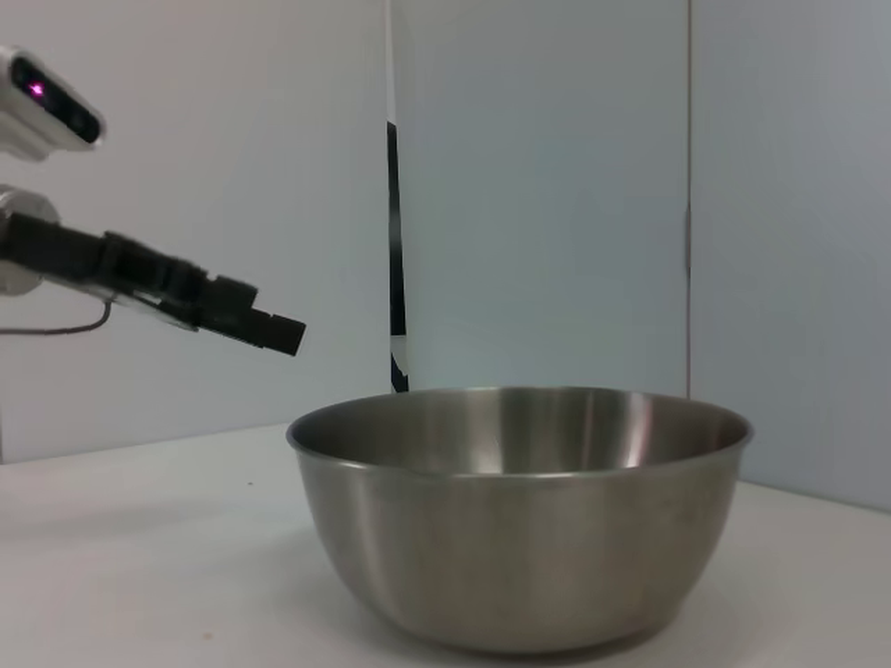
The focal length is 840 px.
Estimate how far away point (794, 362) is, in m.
0.603
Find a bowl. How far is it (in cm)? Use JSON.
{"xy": [521, 508], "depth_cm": 31.8}
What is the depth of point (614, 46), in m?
0.698
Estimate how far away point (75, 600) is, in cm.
44.8
